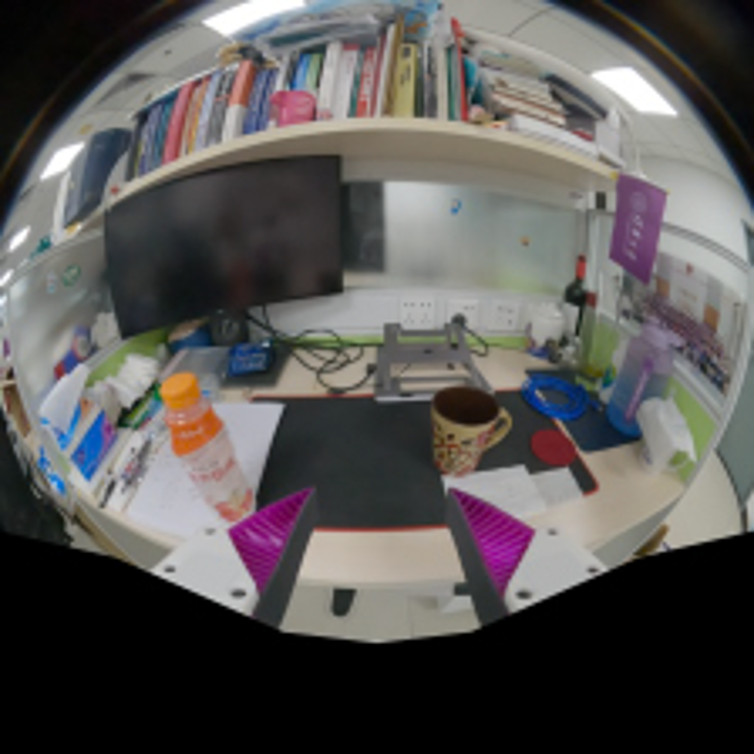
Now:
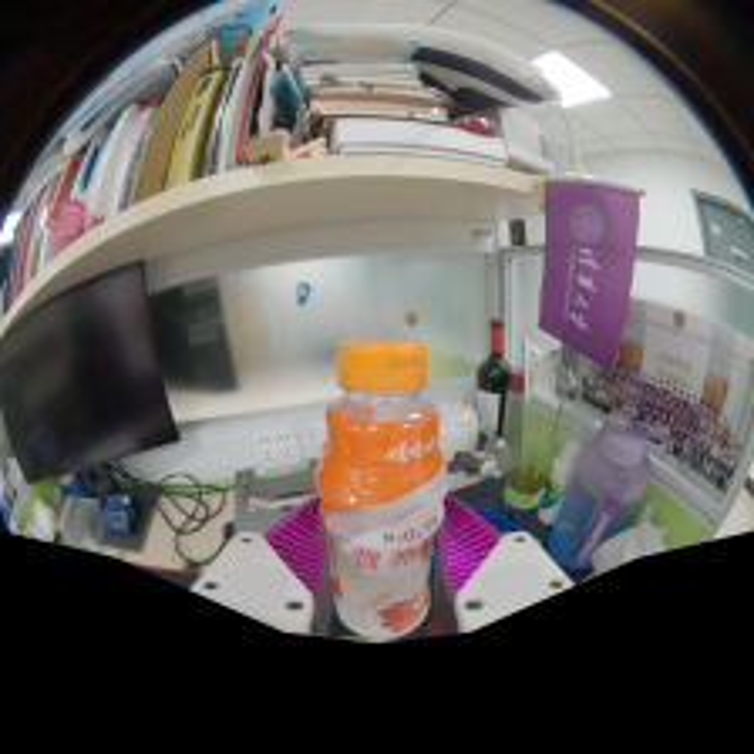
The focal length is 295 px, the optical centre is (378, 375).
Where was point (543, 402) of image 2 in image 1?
[607, 318]
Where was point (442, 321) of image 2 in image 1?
[545, 249]
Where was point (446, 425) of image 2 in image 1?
[542, 317]
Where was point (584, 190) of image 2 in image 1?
[637, 184]
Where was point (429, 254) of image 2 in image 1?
[541, 200]
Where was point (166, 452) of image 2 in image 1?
[316, 307]
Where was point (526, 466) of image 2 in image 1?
[593, 359]
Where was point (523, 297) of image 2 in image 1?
[600, 246]
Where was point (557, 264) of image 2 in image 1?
[621, 221]
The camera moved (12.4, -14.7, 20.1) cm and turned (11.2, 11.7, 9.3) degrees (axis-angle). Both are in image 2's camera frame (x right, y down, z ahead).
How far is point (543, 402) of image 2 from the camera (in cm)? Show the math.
Match in image 1: (607, 318)
Lens distortion: too large to triangulate
Depth ≈ 42.6 cm
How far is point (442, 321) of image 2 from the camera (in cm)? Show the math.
Match in image 1: (545, 249)
Lens distortion: too large to triangulate
Depth ≈ 56.5 cm
